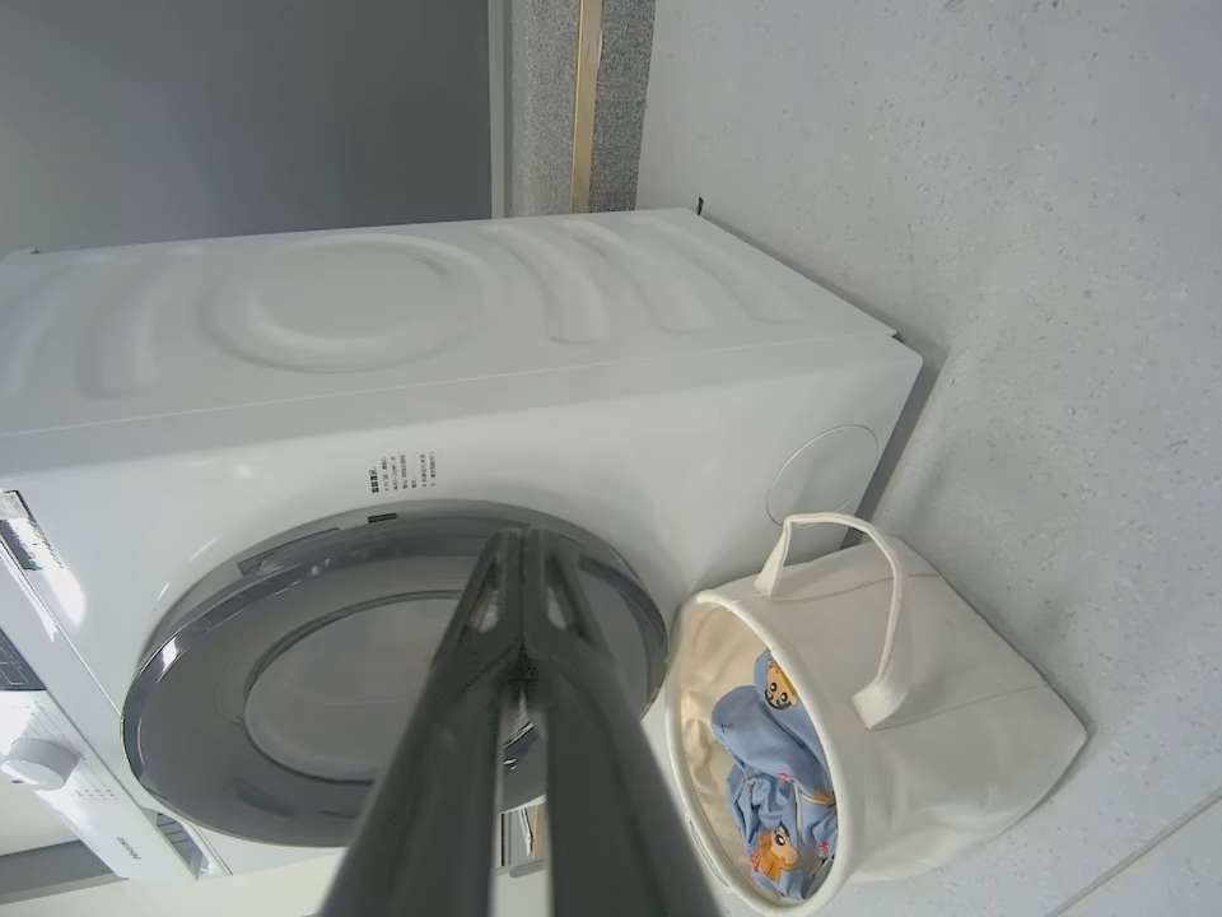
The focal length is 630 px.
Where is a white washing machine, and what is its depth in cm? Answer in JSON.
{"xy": [157, 492], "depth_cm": 42.3}
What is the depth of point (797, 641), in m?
0.468
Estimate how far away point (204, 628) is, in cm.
45.2
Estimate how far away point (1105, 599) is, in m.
0.440
